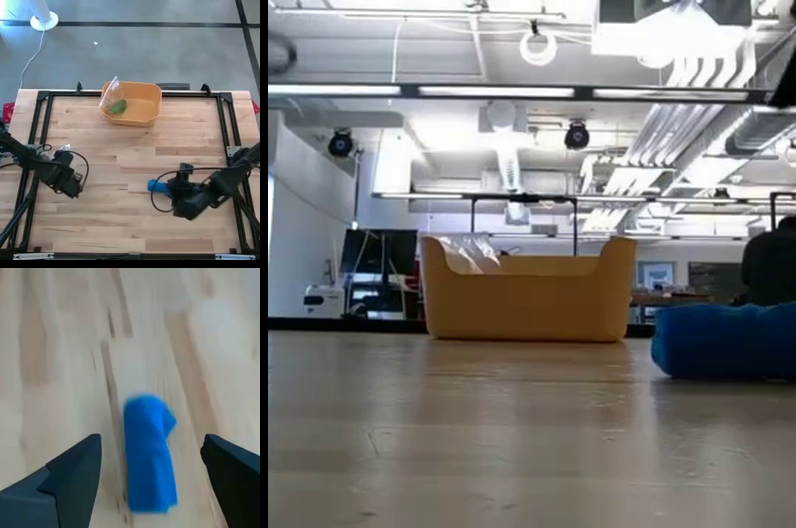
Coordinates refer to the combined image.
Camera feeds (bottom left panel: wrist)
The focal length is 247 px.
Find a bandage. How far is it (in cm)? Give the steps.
Location: (150, 455)
Edge pixels: (149, 394), (150, 513)
Size in pixels = √((150 − 149)² + (513 − 394)²) = 119 px
Physical size ≈ 10.9 cm
Depth = focal length × physical size ÷ size in pixels = 247 × 10.9 ÷ 119 = 22.6 cm
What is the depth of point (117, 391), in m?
0.275
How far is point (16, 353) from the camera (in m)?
0.272
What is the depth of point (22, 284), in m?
0.301
